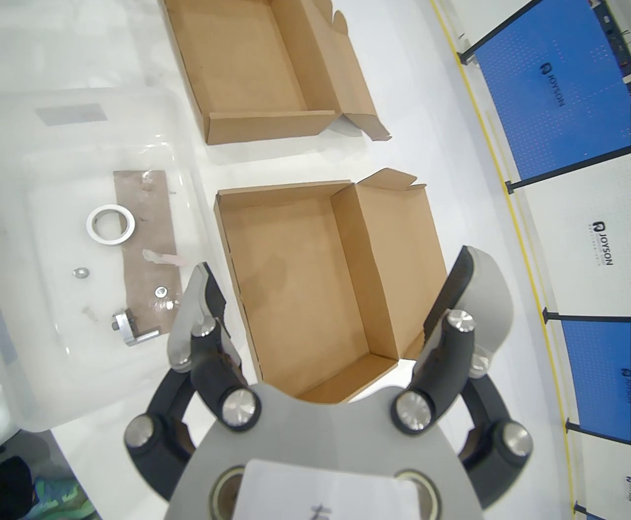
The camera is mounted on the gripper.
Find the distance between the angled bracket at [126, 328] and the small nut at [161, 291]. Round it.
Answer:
Roughly 6 centimetres.
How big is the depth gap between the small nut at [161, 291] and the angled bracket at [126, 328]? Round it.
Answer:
Roughly 4 centimetres.
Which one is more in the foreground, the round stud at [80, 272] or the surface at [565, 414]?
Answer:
The round stud at [80, 272].
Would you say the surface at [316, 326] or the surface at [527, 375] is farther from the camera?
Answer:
The surface at [527, 375].
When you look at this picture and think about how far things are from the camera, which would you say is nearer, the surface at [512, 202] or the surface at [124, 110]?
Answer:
The surface at [124, 110].
